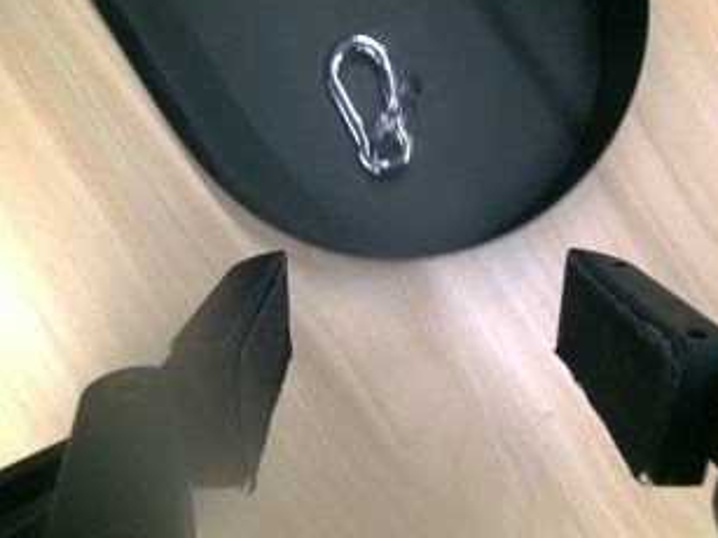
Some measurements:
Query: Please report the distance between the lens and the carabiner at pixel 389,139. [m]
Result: 0.181 m.
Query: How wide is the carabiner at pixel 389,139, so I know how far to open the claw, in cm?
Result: 2.1 cm.
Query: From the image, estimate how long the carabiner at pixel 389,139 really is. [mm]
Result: 50 mm.
